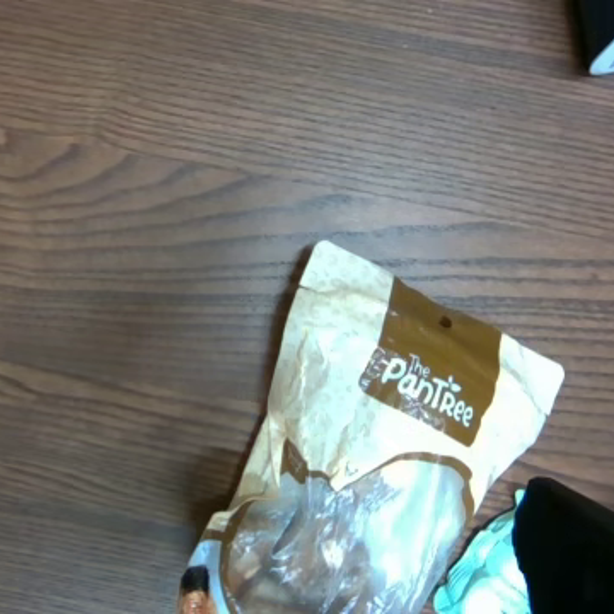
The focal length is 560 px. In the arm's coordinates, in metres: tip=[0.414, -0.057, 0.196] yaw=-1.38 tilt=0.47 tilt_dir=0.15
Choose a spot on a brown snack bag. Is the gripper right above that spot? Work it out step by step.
Brown snack bag: pixel (413, 398)
Going straight down, the gripper lands at: (229, 377)
Offset right in the image ~ 0.087 m
Offset up in the image ~ -0.006 m
Image right, in the arm's axes = (cos(yaw), sin(yaw)) = (cos(-1.38), sin(-1.38)) = (0.190, -0.982)
Image up, in the arm's axes = (-sin(yaw), cos(yaw)) = (0.982, 0.190)
Move = offset right * image right + offset up * image up = 0.087 * (0.190, -0.982) + (-0.006) * (0.982, 0.190) = (0.011, -0.087) m
Goal = tip + move = (0.414, -0.057) + (0.011, -0.087) = (0.425, -0.144) m
Length of the move = sqrt(0.011**2 + (-0.087)**2) = 0.088 m
Lined up (within 0.02 m)? 0.088 >= 0.02, so no
